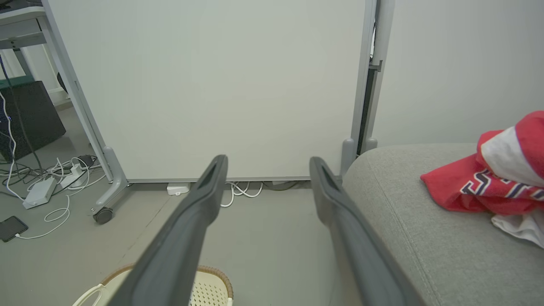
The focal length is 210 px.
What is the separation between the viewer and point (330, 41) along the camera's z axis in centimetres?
60.6

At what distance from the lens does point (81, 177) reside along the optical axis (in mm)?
1073

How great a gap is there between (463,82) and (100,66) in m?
1.188

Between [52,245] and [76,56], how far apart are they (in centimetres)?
67.5

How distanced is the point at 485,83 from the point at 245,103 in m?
0.773

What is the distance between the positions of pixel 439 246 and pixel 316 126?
0.540 meters

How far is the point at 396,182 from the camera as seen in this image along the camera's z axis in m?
0.354

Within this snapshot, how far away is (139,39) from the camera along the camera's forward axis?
0.635m

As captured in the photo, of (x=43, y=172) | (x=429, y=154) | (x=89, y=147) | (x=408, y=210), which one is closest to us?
(x=408, y=210)

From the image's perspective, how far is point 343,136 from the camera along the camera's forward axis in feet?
2.464

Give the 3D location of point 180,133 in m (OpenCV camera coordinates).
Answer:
(-0.339, -0.070, 0.786)

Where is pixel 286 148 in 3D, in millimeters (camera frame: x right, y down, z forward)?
(60, -13, 788)

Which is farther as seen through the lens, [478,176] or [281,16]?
[281,16]

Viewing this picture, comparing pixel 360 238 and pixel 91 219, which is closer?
pixel 360 238

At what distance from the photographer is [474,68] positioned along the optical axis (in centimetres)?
60.0

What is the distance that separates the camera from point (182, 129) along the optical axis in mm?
778

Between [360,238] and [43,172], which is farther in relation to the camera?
[43,172]

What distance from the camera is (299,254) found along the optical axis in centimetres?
62.8

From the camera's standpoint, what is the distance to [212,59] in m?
0.651

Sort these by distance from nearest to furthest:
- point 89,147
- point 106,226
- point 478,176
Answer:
point 478,176, point 106,226, point 89,147

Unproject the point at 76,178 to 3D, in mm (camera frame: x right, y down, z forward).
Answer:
(-1009, 142, 1046)

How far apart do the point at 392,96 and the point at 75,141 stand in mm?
2257

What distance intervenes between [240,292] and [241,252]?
4.77 inches
